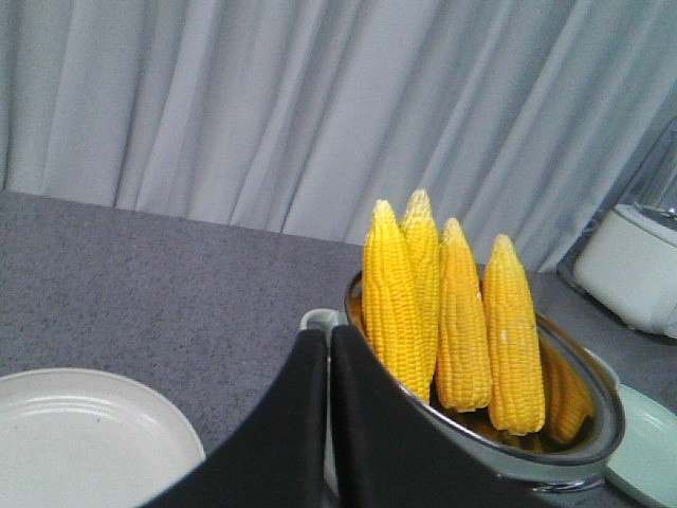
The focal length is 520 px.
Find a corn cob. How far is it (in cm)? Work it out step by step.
Location: (463, 370)
Endpoints: (447, 220), (466, 411)
Span in pixels = √((466 − 447)² + (411 − 220)²) = 192 px
Physical span ≈ 18.1 cm
Depth = focal length × physical span ÷ span in pixels = 520 × 18.1 ÷ 192 = 49.0 cm
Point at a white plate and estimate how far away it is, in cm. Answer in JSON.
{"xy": [90, 438], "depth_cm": 38.7}
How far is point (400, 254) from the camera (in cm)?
43.9
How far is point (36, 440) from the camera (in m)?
0.373
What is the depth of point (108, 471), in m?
0.370
